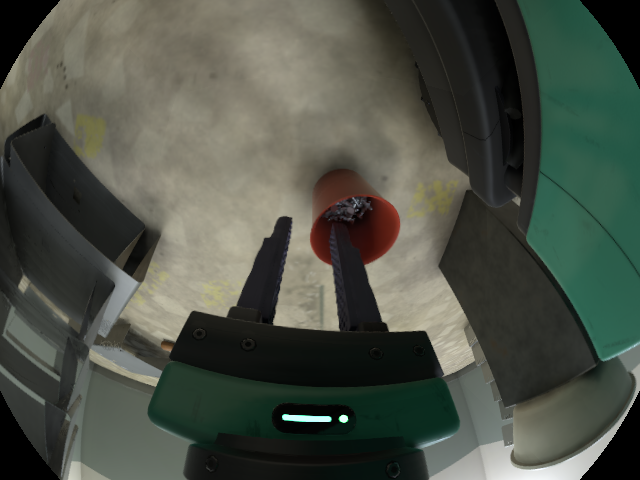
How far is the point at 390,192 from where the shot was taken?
227 mm

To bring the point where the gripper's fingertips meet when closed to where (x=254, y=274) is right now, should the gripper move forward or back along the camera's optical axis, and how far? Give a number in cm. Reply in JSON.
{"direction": "back", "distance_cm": 7.3}

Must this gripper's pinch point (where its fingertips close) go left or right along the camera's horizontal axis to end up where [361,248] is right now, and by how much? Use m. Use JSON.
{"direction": "right", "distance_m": 0.047}

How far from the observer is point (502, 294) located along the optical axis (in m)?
0.178

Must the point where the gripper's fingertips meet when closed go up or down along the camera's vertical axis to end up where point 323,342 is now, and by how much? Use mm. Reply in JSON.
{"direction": "down", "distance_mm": 38}

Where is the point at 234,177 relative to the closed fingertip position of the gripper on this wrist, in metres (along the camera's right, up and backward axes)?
(-0.079, 0.054, -0.027)

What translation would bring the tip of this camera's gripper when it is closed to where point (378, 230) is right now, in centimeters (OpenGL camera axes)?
(6.3, 0.1, -3.2)

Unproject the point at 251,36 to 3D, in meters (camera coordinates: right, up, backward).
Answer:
(-0.056, 0.166, -0.111)

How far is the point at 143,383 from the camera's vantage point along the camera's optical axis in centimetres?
108.3

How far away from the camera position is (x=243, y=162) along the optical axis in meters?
0.186

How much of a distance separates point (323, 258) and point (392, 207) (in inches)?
2.85

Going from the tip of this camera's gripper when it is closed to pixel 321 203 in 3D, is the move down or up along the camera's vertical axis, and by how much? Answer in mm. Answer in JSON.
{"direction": "up", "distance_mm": 20}

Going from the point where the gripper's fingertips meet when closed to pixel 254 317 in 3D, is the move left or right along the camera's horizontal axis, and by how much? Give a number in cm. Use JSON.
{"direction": "left", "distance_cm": 1.6}

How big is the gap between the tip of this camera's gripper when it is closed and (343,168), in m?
0.078

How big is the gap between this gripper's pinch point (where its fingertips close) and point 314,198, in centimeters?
3.9

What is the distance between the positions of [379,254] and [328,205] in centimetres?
7.2

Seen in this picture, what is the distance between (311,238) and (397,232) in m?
0.073

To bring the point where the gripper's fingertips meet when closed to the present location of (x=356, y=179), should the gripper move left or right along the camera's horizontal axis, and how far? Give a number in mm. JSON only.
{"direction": "right", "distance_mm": 39}

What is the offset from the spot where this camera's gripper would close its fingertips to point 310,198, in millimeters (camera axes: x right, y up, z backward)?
(-3, 35, -54)

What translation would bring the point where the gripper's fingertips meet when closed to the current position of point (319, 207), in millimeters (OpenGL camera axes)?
(6, 17, 2)
